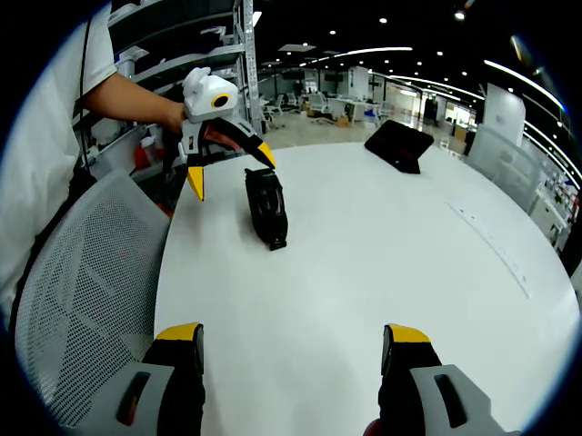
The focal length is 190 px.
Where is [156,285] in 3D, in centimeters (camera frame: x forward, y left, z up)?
(24.7, 22.3, -9.0)

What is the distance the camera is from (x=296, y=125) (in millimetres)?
3720

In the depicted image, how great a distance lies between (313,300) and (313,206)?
181 mm

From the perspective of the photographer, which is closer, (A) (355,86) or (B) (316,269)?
(B) (316,269)

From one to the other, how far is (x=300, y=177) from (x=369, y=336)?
352 millimetres

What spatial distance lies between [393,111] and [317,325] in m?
5.99

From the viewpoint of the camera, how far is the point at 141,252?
0.24 m

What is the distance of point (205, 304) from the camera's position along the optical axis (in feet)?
0.65

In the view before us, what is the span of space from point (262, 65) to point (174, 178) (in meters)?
5.14

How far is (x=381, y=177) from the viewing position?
406 mm

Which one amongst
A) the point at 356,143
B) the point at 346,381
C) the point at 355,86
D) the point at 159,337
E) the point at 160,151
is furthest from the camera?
the point at 355,86

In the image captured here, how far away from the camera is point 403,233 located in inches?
10.57

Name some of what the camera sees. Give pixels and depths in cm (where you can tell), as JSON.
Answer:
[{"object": "tape measure", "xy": [265, 206], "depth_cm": 24.5}, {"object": "grey mesh chair", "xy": [86, 290]}]

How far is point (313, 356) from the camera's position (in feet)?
0.51

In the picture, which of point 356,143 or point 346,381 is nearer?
point 346,381

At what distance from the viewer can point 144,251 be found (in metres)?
0.25

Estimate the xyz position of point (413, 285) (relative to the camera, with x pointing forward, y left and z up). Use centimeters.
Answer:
(20.2, -15.0, -7.0)

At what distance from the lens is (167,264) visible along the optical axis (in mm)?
249
